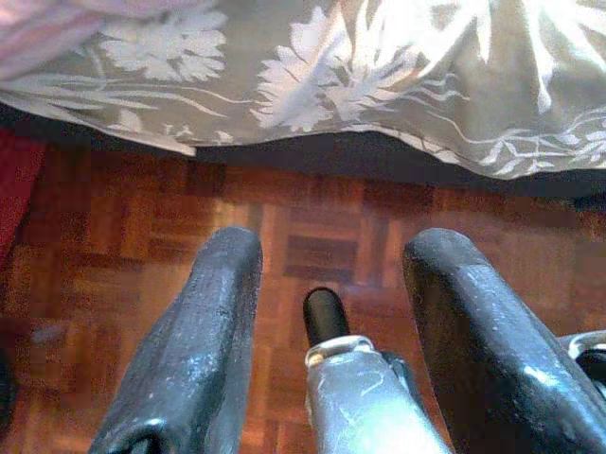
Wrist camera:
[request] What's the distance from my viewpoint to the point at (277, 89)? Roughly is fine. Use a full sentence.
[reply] In camera coordinates, the point at (277, 89) has a depth of 35 cm.
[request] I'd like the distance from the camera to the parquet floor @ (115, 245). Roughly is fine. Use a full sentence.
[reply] From the viewpoint of this photo, the parquet floor @ (115, 245) is 71 cm away.
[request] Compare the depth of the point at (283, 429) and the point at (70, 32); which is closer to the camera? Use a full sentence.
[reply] For the point at (283, 429) versus the point at (70, 32), closer to the camera is the point at (70, 32).
